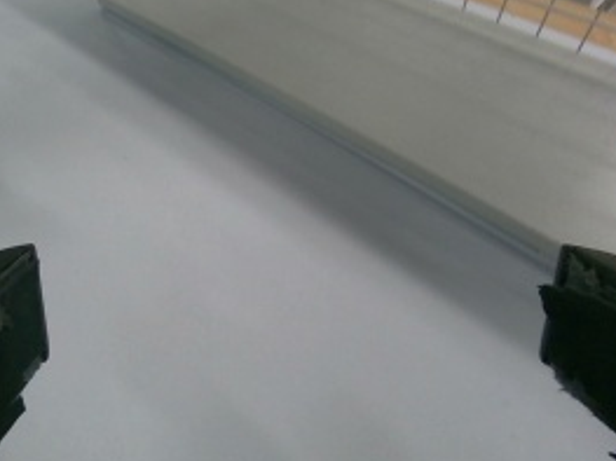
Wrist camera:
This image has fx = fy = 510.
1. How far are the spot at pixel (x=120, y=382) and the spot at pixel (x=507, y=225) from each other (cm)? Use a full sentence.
As the crow flies, the spot at pixel (x=120, y=382) to the spot at pixel (x=507, y=225) is 17.7 cm.
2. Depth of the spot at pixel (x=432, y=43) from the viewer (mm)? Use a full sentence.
From the lens, the spot at pixel (x=432, y=43) is about 324 mm away.
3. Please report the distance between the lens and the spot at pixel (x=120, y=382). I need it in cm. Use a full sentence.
In camera coordinates, the spot at pixel (x=120, y=382) has a depth of 18.6 cm.
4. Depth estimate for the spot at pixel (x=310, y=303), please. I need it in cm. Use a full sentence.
The z-distance from the camera to the spot at pixel (x=310, y=303) is 21.6 cm.
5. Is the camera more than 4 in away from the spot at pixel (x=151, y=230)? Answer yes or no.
yes
